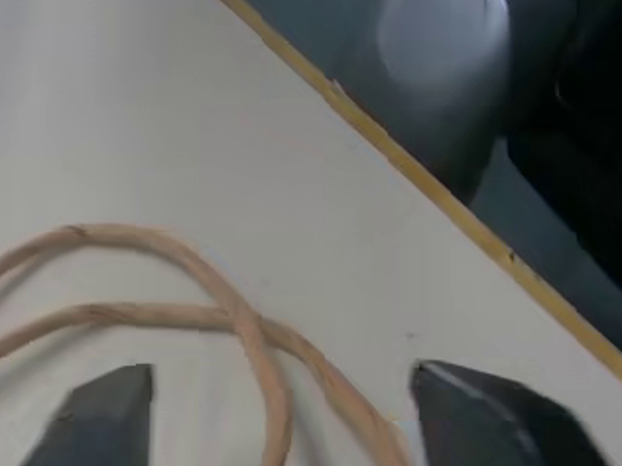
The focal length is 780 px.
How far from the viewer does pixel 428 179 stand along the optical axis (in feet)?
0.566

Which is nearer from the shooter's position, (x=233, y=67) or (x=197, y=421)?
(x=197, y=421)

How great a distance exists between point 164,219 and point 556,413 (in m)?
0.103

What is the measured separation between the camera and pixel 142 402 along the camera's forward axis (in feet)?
0.298

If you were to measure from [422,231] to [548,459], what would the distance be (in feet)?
0.303

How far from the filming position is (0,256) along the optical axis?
5.96 inches

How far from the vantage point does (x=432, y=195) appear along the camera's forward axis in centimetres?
16.9

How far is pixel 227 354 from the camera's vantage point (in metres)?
0.142

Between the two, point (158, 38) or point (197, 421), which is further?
point (158, 38)

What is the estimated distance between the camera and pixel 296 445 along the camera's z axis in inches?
5.12

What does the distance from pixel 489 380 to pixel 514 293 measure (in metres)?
0.061

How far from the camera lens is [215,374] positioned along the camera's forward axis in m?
0.139

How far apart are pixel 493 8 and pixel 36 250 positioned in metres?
0.260

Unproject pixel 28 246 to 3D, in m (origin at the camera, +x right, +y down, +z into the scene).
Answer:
(-0.058, 0.002, 0.153)

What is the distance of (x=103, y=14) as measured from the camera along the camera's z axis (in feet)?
0.691

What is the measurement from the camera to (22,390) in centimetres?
13.5

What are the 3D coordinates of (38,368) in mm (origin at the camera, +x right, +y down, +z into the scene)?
(-51, 25, 138)

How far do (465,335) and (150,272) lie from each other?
0.204 feet

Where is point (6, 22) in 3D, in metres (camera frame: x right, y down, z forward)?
(-0.084, -0.059, 0.211)

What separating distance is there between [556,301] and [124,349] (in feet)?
0.270
